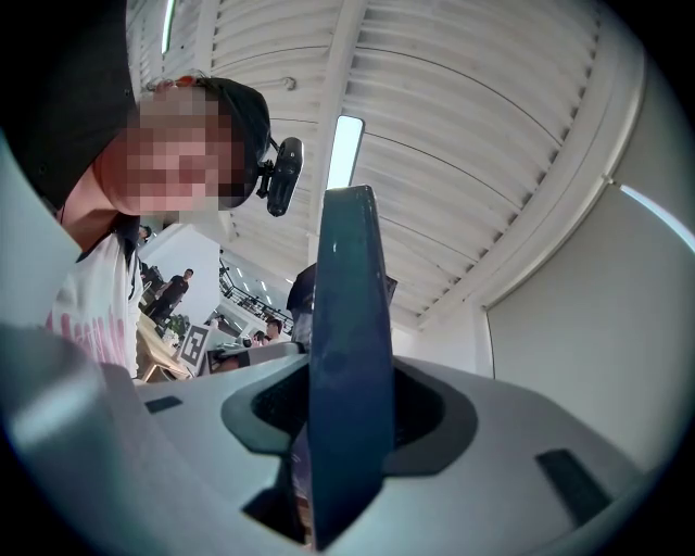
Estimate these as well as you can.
> Any ceiling light in view?
Yes.
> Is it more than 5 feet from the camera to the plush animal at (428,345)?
No plush animal in this image.
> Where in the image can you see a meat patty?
No meat patty visible.
